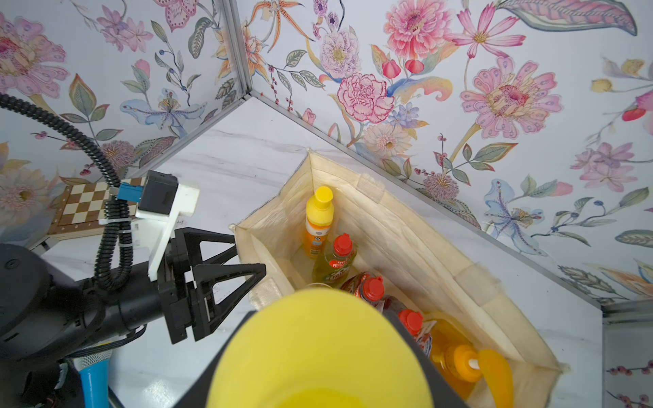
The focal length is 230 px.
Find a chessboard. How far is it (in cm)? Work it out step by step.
Position in the image: (80, 210)
Edge pixels: (74, 237), (83, 184)
Apparent size = √((83 - 74)² + (237 - 184)²) = 54 px
Physical size ≈ 12.4 cm
Distance = focal length · physical size / apparent size = 230 · 12.4 / 54 = 52.8 cm
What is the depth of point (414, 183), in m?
0.677
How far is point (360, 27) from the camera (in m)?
0.489
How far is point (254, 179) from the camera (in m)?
0.637
